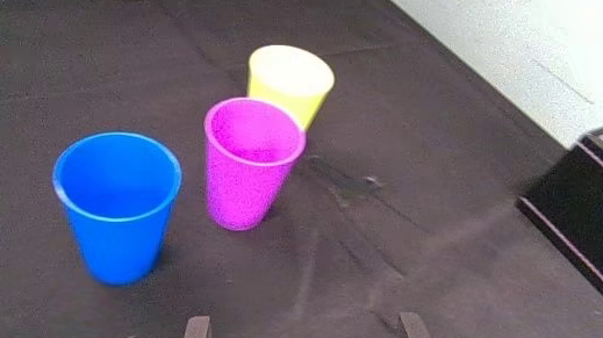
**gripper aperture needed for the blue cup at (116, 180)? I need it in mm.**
roughly 62 millimetres

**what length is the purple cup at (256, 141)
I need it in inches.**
roughly 3.6 inches

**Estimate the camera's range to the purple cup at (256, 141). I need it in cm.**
roughly 33.8 centimetres

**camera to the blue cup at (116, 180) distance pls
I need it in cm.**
roughly 28.6 centimetres

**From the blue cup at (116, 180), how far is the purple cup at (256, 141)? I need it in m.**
roughly 0.104 metres

